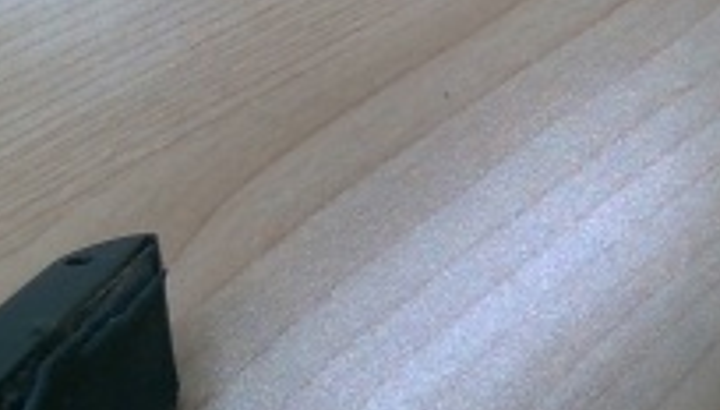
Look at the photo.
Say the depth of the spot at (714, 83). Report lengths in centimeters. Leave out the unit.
12.5
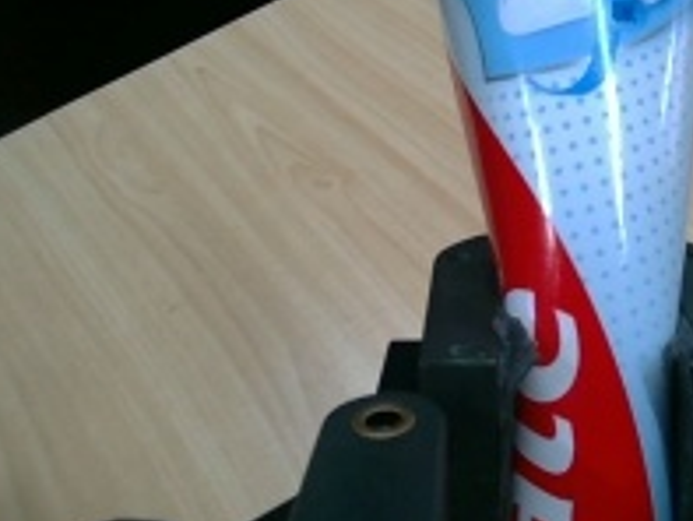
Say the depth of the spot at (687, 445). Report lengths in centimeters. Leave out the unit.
7.5
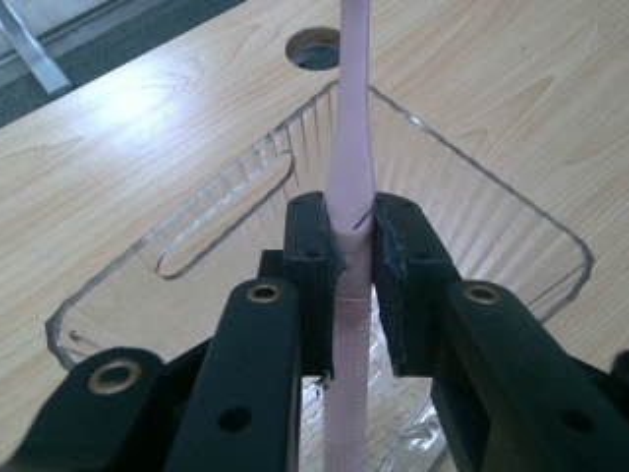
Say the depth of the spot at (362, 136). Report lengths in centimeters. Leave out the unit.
9.3
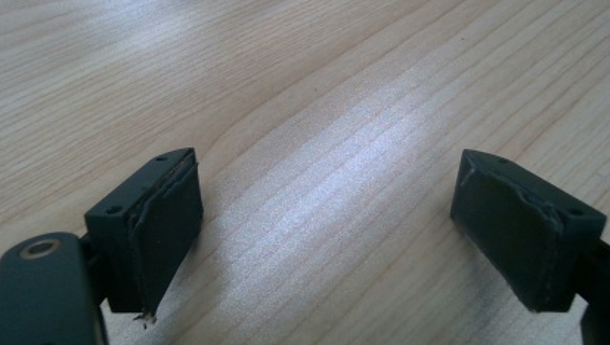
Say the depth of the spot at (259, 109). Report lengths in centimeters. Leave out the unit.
12.0
